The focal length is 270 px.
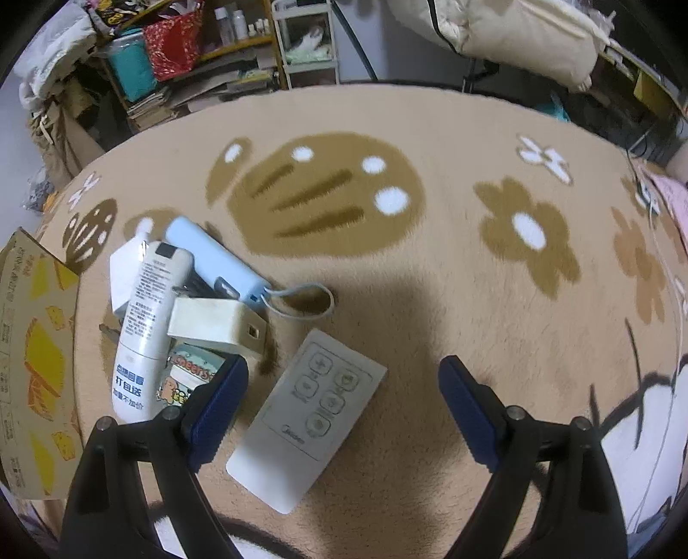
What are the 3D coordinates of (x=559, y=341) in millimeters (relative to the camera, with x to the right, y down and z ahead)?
(158, 40, 142)

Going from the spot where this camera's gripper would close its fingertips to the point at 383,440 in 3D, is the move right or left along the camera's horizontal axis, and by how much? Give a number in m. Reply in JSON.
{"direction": "right", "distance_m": 0.022}

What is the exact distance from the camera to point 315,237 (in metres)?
0.189

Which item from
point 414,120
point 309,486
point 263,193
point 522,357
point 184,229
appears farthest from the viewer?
point 414,120

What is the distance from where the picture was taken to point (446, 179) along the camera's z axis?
0.672ft

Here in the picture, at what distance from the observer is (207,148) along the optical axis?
0.256 metres

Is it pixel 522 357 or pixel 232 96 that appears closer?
pixel 522 357

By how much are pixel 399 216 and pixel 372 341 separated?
95mm

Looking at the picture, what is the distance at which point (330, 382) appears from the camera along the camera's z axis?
0.444ft

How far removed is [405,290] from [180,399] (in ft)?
0.517

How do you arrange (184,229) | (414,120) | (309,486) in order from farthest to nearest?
1. (414,120)
2. (184,229)
3. (309,486)

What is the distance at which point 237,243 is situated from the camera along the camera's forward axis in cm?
19.4

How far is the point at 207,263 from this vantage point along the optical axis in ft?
0.537

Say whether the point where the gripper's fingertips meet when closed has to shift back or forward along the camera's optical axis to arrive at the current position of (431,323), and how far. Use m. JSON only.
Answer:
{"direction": "forward", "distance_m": 0.028}

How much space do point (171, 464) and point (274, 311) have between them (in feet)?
0.408

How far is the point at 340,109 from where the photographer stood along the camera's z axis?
0.895 feet

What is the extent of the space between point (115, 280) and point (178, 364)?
0.110 m

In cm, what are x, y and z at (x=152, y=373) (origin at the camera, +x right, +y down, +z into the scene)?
(-12.8, 5.9, 13.8)

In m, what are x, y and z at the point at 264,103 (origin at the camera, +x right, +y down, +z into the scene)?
(-0.110, -0.257, 0.299)

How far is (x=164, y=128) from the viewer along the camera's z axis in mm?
310

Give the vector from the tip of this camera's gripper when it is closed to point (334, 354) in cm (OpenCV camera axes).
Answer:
(-0.5, 0.1, 1.3)

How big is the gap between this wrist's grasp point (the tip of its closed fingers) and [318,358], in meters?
0.019

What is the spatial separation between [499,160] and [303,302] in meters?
0.242

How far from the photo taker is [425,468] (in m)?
0.123

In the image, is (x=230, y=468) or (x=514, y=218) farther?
(x=514, y=218)

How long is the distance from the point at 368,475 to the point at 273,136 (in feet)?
1.031
